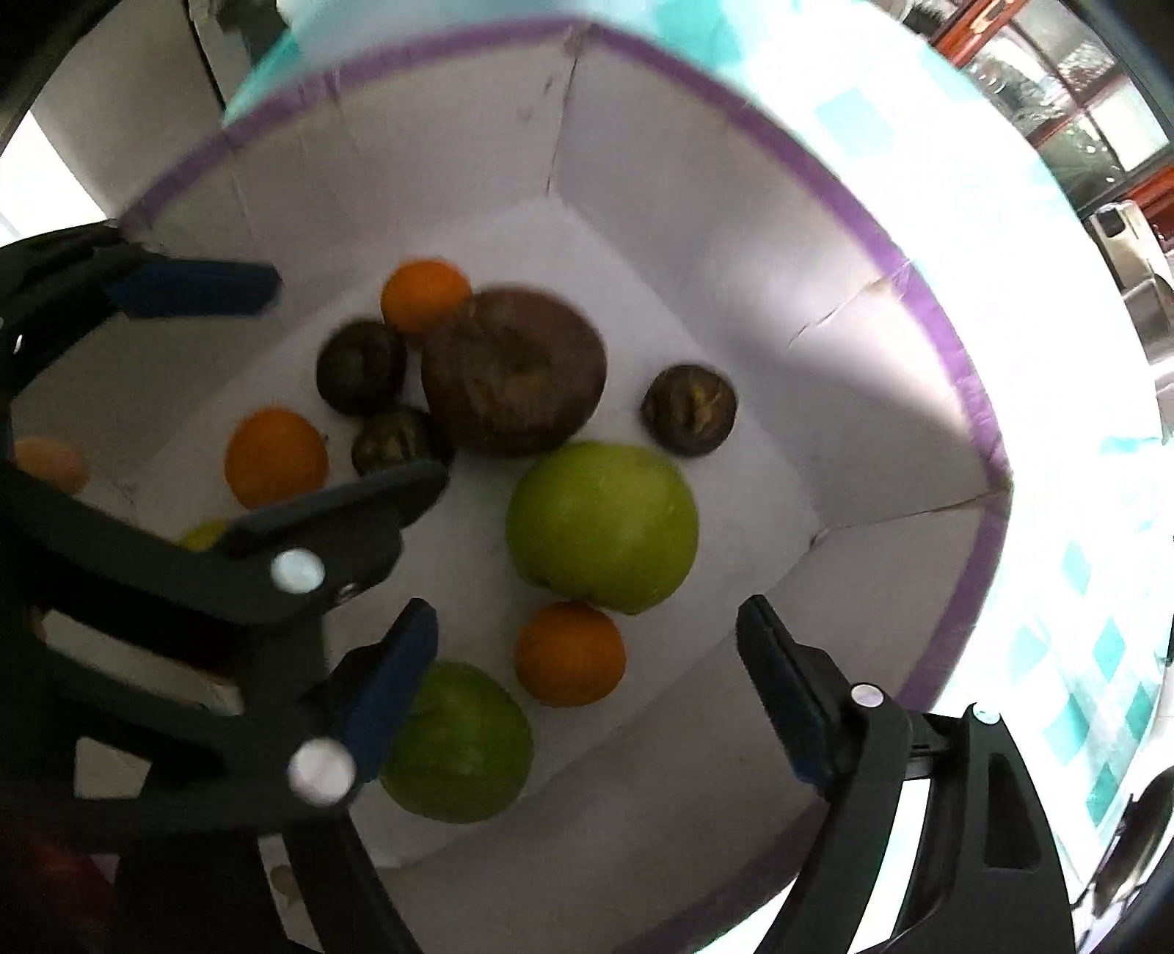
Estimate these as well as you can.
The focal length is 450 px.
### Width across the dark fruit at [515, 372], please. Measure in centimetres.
Just about 6.0 centimetres.

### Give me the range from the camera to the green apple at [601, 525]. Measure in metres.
Approximately 0.130 metres.

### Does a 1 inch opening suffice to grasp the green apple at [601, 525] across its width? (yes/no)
no

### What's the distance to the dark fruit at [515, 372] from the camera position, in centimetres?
Depth: 13.6 centimetres.

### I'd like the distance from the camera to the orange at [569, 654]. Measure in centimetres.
The orange at [569, 654] sits about 14.3 centimetres away.

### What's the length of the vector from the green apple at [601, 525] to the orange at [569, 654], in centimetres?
The distance is about 4.8 centimetres.

